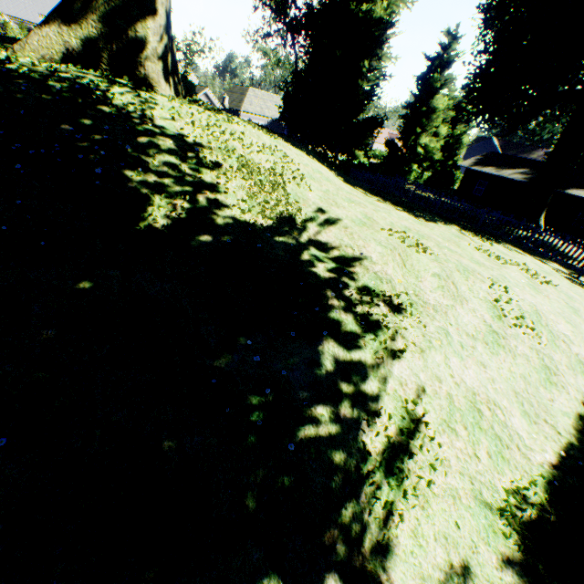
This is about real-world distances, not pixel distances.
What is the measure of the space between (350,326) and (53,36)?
10.3 m

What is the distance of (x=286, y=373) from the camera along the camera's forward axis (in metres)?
4.33

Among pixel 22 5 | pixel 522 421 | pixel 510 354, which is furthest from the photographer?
pixel 22 5

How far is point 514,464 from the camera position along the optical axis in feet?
15.7

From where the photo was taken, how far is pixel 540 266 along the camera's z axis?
1224cm

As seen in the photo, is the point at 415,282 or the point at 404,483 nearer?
the point at 404,483

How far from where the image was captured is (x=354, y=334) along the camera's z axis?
16.7 feet

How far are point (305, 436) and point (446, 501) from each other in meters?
2.15

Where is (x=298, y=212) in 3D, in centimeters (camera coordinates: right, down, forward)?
(17, -201, 737)

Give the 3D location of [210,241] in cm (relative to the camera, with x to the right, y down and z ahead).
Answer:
(-158, -98, 566)

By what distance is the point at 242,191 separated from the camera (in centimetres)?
717

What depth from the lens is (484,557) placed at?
361 centimetres

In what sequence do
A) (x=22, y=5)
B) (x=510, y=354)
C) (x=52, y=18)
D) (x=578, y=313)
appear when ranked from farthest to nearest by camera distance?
(x=22, y=5), (x=578, y=313), (x=52, y=18), (x=510, y=354)

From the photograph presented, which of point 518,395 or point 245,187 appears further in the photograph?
point 245,187

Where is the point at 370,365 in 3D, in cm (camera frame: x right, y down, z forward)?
(128, 120, 479)

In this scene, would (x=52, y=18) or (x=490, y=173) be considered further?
(x=490, y=173)

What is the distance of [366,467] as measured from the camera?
3.84 meters

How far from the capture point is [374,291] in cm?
588

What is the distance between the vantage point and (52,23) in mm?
7309

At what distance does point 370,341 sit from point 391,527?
254 cm

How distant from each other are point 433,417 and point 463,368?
54.6 inches

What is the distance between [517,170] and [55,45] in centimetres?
3960

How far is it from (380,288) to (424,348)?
4.72ft
